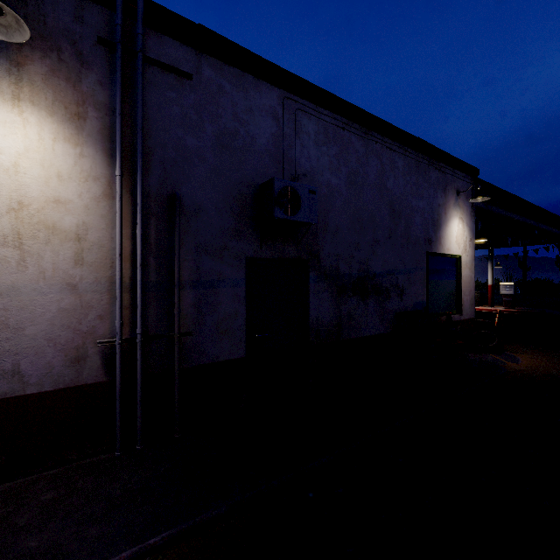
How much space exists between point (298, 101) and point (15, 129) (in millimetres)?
3654

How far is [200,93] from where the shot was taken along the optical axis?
360 cm

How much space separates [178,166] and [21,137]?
144 centimetres

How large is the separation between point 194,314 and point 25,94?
272 cm

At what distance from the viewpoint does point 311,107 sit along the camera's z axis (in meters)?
4.63

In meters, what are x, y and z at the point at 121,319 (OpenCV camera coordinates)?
(-1.70, 0.43, 2.99)

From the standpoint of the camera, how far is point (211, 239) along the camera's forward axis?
12.1ft

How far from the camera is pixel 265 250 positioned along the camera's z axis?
4.14 meters

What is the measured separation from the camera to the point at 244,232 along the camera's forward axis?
3.95 metres

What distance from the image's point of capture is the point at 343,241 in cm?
506

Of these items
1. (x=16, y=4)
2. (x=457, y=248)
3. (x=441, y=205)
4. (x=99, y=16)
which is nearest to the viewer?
(x=16, y=4)

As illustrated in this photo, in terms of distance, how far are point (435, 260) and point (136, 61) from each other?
6950 millimetres

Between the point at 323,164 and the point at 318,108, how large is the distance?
0.93m

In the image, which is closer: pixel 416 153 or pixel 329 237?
pixel 329 237

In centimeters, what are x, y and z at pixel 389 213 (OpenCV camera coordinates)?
(229, -138, 583)

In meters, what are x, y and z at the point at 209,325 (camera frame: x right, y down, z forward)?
(-0.92, 0.59, 3.66)

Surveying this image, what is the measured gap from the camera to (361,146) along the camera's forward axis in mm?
5340

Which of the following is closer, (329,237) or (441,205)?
(329,237)

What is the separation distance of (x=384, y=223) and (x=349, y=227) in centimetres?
105

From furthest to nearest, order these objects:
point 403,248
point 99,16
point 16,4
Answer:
point 403,248 → point 99,16 → point 16,4

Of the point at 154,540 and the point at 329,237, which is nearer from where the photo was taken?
the point at 154,540

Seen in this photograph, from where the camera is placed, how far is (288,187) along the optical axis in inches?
154

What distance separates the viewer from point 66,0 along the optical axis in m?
2.83
